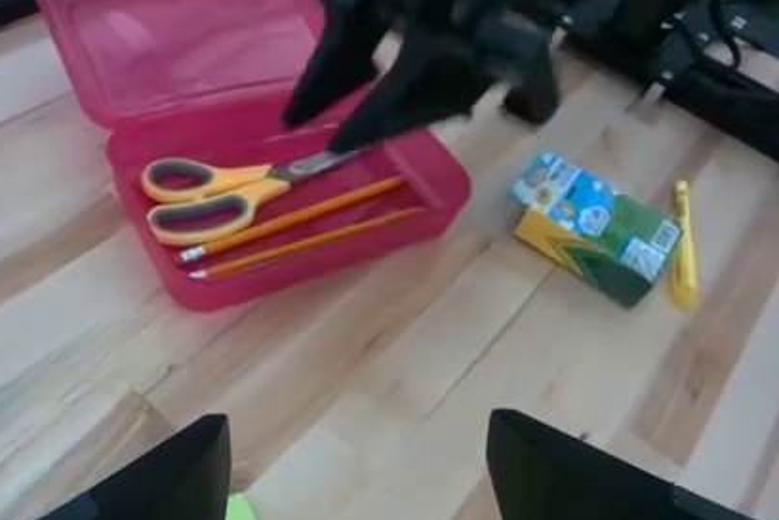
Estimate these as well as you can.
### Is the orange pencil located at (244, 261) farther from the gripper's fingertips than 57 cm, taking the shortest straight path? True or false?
False.

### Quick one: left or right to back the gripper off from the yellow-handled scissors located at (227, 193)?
right

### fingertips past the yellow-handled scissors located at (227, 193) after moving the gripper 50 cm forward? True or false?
True.

